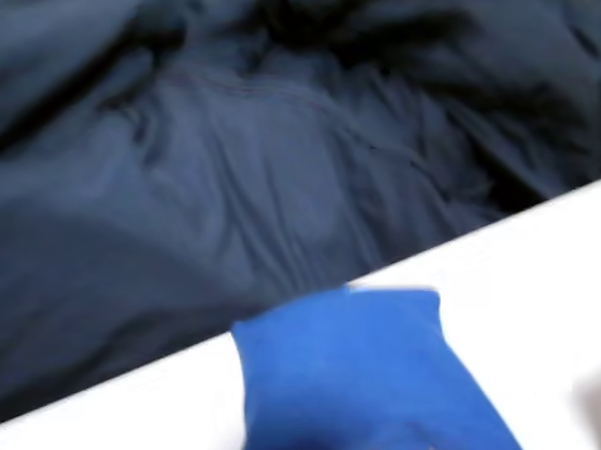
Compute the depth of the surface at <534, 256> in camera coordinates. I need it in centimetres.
Looks like 20.1 centimetres.
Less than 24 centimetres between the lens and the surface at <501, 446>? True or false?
True.
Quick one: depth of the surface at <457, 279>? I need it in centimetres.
The camera is 19.8 centimetres from the surface at <457, 279>.
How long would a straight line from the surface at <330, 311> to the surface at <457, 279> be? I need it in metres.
They're about 0.065 metres apart.
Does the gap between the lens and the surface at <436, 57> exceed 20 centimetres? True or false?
True.
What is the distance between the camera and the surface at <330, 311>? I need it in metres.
About 0.176 metres from the camera.
